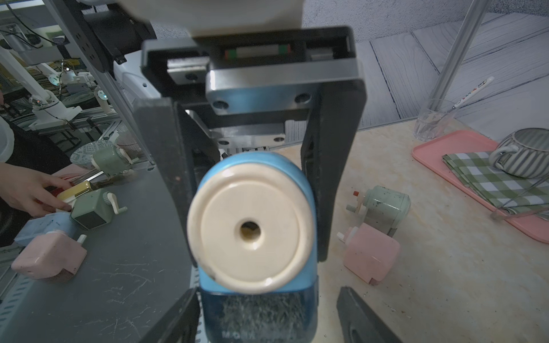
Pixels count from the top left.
How far does point 338,119 lie from the point of view of this shot?
A: 5.5 cm
B: 8.2 cm
Answer:
B
How far does point 201,86 lie from the point of view of this shot?
A: 43.2 cm
B: 9.7 cm
C: 20.5 cm
D: 4.6 cm
Answer:
B
How far does point 462,54 lie from the point of view of this shot?
A: 26.5 cm
B: 12.2 cm
C: 5.6 cm
D: 57.5 cm
Answer:
D
